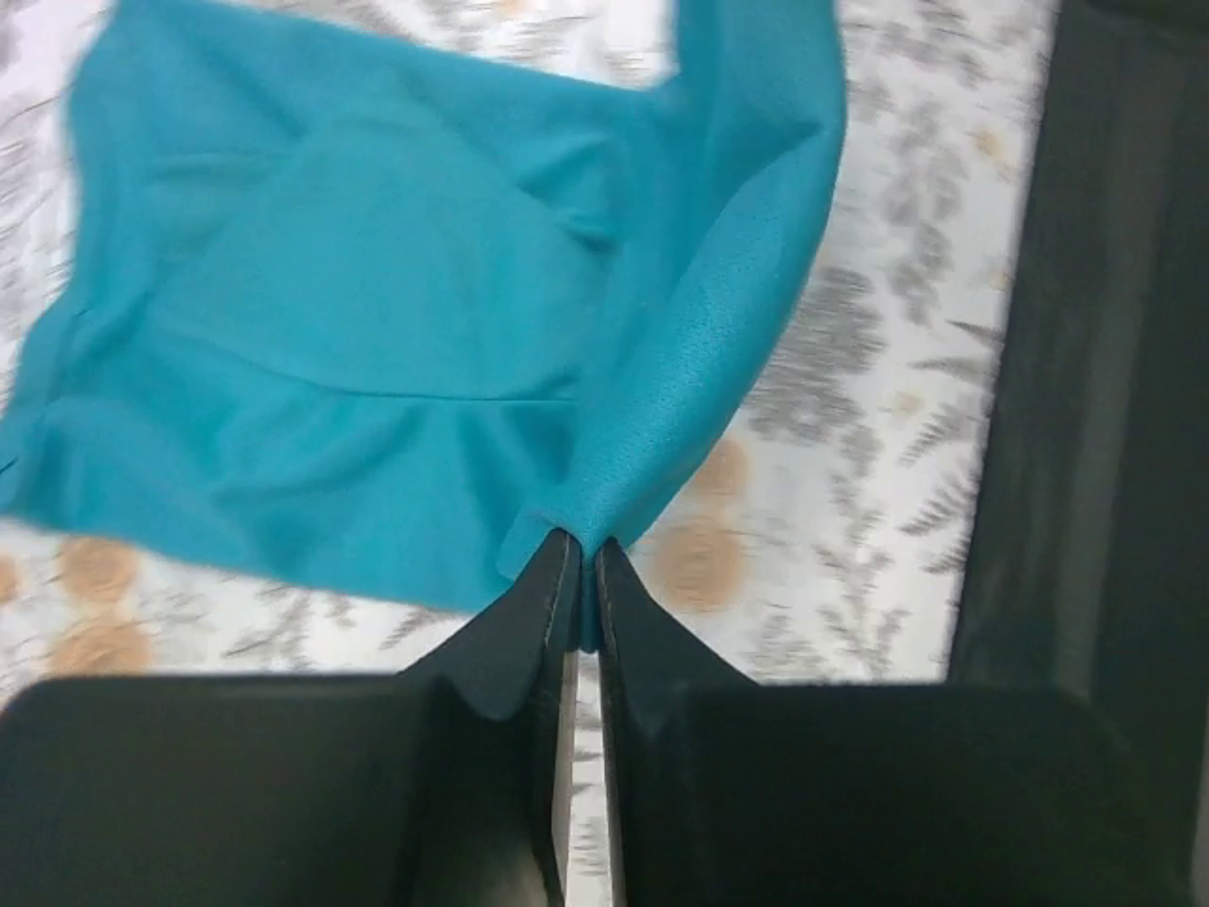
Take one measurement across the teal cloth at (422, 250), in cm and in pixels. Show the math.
Real size ≈ 22.7 cm
Edges: (422, 48), (422, 601)
Size in pixels = 601 − 48 = 553 px
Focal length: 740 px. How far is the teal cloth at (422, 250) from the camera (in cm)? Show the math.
Distance = focal length × real size / size in pixels = 740 × 22.7 / 553 = 30.4 cm
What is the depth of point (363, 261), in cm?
29.5
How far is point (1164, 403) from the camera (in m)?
0.334
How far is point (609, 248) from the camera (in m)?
0.299
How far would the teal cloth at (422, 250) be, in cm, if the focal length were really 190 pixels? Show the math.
Distance = focal length × real size / size in pixels = 190 × 22.7 / 553 = 7.8 cm
